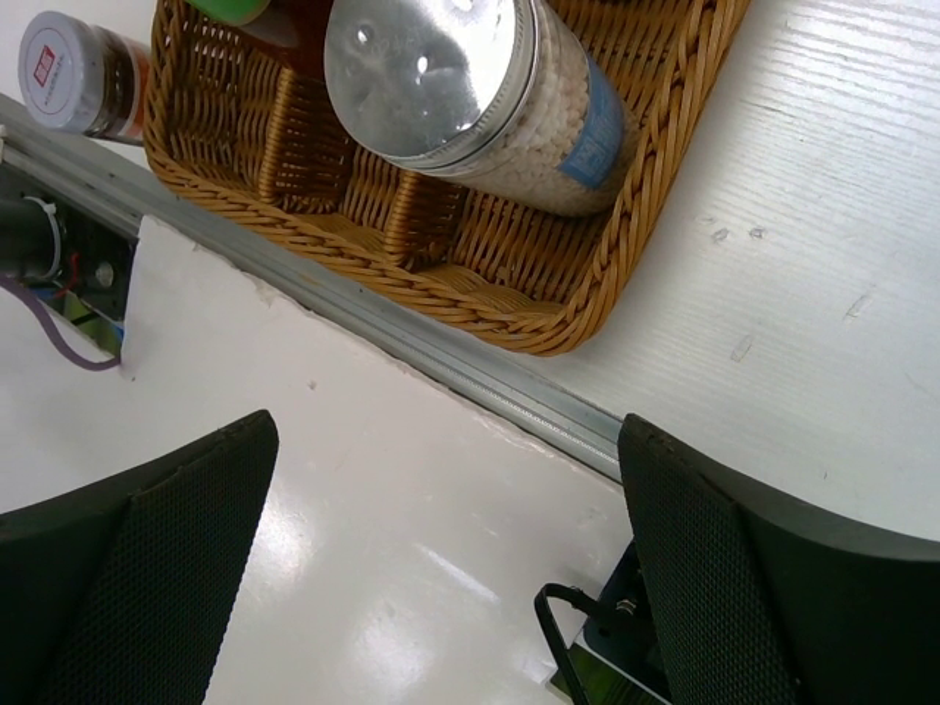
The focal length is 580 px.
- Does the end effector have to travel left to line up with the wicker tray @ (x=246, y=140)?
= yes
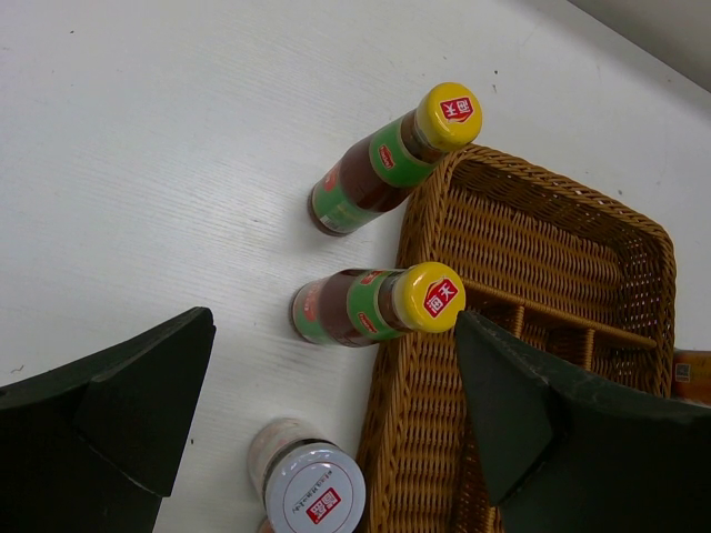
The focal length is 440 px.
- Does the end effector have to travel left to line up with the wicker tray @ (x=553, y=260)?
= no
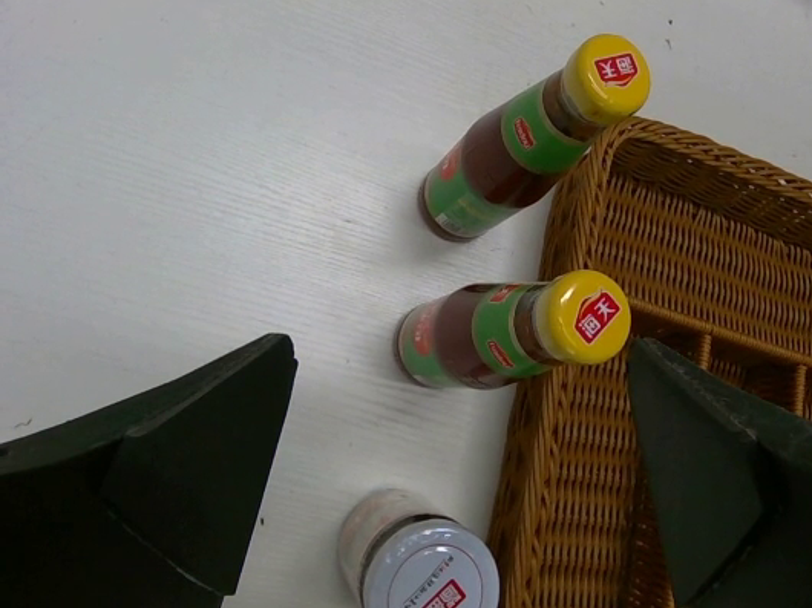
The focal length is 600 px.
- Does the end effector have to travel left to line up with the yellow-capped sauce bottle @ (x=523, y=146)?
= no
